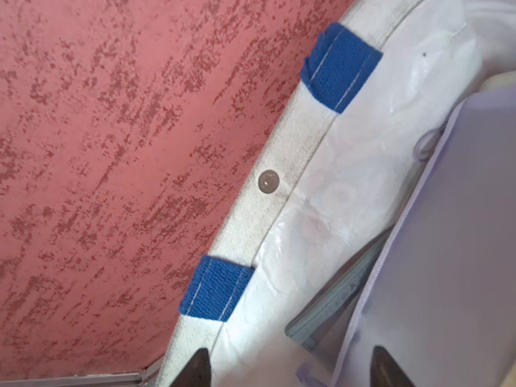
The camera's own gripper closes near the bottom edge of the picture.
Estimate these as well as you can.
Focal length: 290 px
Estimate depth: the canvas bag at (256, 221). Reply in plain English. The canvas bag at (256, 221) sits about 18.2 centimetres away.
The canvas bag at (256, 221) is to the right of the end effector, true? nope
